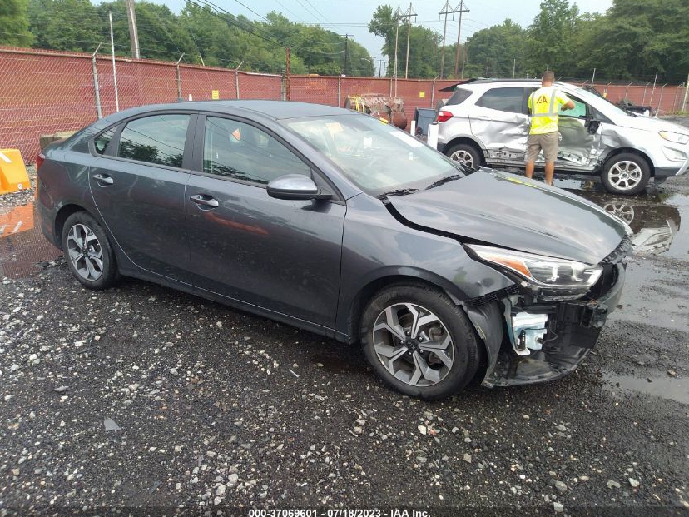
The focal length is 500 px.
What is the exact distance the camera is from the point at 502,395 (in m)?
3.03

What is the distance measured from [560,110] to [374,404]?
6.99m

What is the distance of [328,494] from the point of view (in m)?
2.31

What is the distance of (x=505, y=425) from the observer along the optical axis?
2.78 meters

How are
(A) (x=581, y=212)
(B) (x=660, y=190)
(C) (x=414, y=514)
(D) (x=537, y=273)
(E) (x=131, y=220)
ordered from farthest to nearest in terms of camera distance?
1. (B) (x=660, y=190)
2. (E) (x=131, y=220)
3. (A) (x=581, y=212)
4. (D) (x=537, y=273)
5. (C) (x=414, y=514)

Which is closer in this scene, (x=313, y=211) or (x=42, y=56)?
(x=313, y=211)

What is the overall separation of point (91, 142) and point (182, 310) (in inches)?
64.5

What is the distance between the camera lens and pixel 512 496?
2.30m

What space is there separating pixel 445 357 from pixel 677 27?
7488 cm

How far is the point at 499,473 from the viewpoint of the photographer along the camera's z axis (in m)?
2.44

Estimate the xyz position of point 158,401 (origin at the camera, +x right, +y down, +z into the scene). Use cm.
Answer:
(-110, 84, 297)

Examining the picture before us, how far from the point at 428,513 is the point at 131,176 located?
3149mm

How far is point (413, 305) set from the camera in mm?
2818

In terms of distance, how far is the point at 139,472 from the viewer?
2.43m

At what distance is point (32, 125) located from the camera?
1095cm

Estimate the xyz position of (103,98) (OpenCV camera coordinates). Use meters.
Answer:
(-6.07, -4.02, 12.67)

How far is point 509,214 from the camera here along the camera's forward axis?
3.01 meters

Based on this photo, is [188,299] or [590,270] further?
[188,299]

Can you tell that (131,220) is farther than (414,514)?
Yes

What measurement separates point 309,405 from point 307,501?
2.32 ft

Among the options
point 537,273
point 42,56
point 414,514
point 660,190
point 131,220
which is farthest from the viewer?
point 42,56

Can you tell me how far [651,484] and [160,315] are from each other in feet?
11.2

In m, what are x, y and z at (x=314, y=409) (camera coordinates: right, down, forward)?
(-0.17, 0.87, 2.90)
